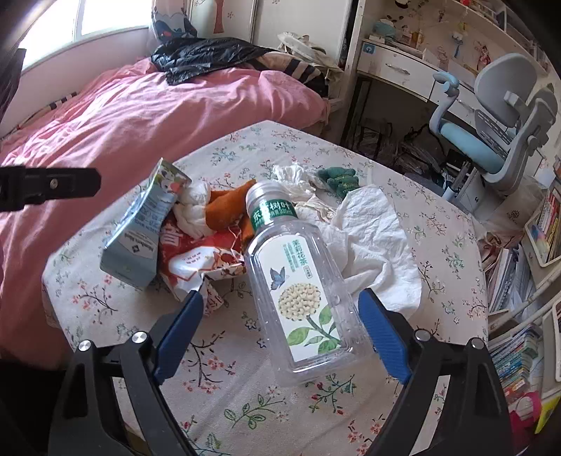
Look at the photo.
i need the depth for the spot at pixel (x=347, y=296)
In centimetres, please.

That's 11 centimetres.

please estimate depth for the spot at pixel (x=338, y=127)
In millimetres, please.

I'd say 1121 millimetres.

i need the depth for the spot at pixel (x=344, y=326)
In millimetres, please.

102 millimetres.

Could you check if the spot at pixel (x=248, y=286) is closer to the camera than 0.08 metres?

No.

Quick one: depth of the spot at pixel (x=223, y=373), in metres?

Its depth is about 0.13 metres.

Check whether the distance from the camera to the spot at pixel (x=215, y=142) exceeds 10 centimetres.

Yes.

